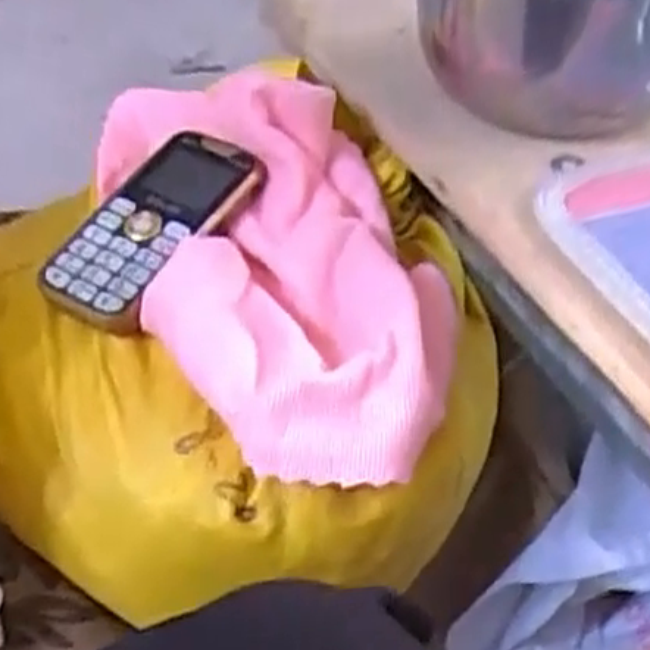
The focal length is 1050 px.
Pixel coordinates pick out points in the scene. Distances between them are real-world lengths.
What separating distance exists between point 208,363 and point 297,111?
15.7 centimetres

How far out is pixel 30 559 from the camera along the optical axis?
54.2 cm

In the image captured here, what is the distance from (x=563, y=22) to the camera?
1.784 ft

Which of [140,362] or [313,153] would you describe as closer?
[140,362]

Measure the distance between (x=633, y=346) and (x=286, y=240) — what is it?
0.658ft

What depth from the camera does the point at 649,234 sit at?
1.608 ft

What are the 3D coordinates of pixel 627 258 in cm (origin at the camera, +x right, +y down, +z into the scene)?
(14.0, -3.1, 48.1)

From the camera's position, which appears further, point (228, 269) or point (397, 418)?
point (228, 269)

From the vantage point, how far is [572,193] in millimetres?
505

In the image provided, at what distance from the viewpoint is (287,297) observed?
1.758 feet

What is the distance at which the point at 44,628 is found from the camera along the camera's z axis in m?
0.547

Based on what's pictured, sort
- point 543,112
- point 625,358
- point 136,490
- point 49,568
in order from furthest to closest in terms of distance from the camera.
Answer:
point 543,112, point 49,568, point 136,490, point 625,358

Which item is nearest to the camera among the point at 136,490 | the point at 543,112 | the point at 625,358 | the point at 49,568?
the point at 625,358

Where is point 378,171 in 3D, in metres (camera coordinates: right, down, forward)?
(0.030, -0.086, 0.596)

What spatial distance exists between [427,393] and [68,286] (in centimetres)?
18.4

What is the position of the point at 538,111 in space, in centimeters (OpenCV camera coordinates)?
(12.7, -12.7, 62.4)

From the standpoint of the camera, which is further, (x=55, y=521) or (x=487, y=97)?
(x=487, y=97)

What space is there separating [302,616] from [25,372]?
0.807 ft

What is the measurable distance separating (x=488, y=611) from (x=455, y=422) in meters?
0.126

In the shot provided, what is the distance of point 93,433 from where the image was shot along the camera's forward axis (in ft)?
1.674

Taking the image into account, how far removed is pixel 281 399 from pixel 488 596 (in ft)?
0.627

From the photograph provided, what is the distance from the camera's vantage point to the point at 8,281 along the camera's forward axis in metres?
0.545

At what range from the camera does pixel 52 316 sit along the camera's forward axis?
53.4 cm
